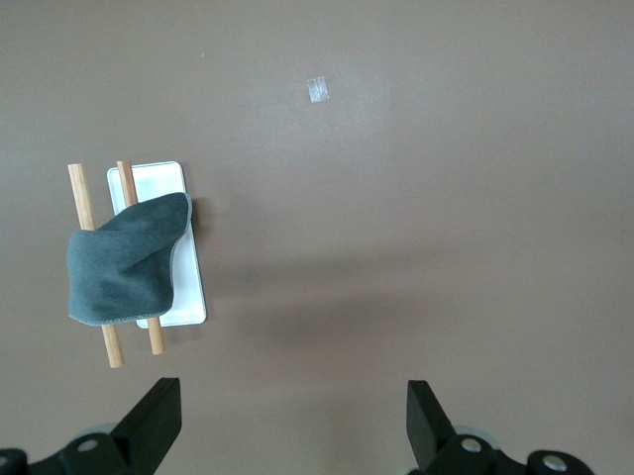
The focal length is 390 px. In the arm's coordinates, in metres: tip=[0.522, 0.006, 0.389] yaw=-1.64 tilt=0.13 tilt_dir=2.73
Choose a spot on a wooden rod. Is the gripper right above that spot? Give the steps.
Wooden rod: at (75, 170)
Going straight down, the gripper lands at: (324, 227)
Offset right in the image ~ -0.266 m
Offset up in the image ~ 0.091 m
Image right, in the arm's axes = (cos(yaw), sin(yaw)) = (cos(-1.64), sin(-1.64)) = (-0.069, -0.998)
Image up, in the arm's axes = (-sin(yaw), cos(yaw)) = (0.998, -0.069)
Move = offset right * image right + offset up * image up = -0.266 * (-0.069, -0.998) + 0.091 * (0.998, -0.069) = (0.109, 0.259) m
Goal = tip + move = (0.522, 0.006) + (0.109, 0.259) = (0.631, 0.265) m
Length of the move = sqrt(0.109**2 + 0.259**2) = 0.281 m
Lined up (within 0.02 m)? 0.281 >= 0.02, so no
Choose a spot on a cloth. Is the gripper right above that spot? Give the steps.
Cloth: at (120, 262)
Going straight down, the gripper lands at: (324, 227)
Offset right in the image ~ -0.225 m
Offset up in the image ~ -0.012 m
Image right, in the arm's axes = (cos(yaw), sin(yaw)) = (cos(-1.64), sin(-1.64)) = (-0.069, -0.998)
Image up, in the arm's axes = (-sin(yaw), cos(yaw)) = (0.998, -0.069)
Move = offset right * image right + offset up * image up = -0.225 * (-0.069, -0.998) + (-0.012) * (0.998, -0.069) = (0.004, 0.225) m
Goal = tip + move = (0.522, 0.006) + (0.004, 0.225) = (0.526, 0.231) m
Length of the move = sqrt(0.004**2 + 0.225**2) = 0.225 m
Lined up (within 0.02 m)? 0.225 >= 0.02, so no
